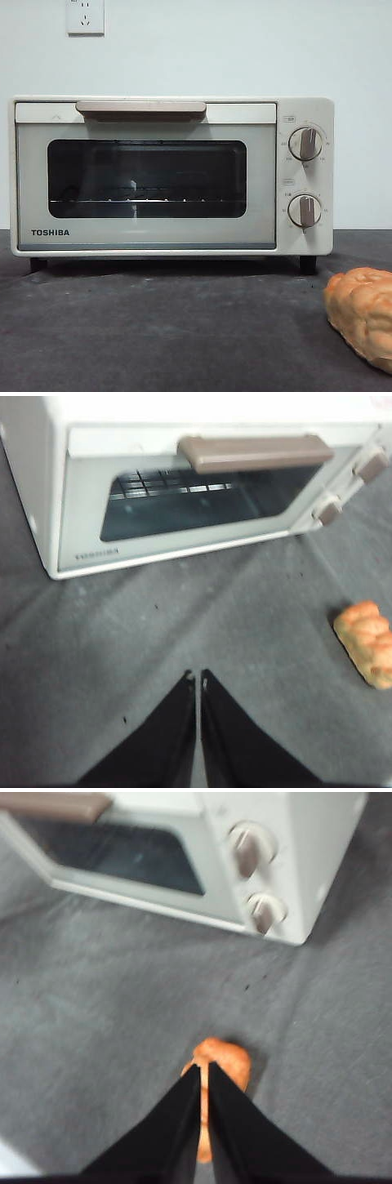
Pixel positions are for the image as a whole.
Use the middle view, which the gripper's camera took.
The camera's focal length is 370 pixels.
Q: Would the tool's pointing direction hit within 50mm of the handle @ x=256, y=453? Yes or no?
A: no
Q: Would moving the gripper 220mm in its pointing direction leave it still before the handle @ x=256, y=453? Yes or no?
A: no
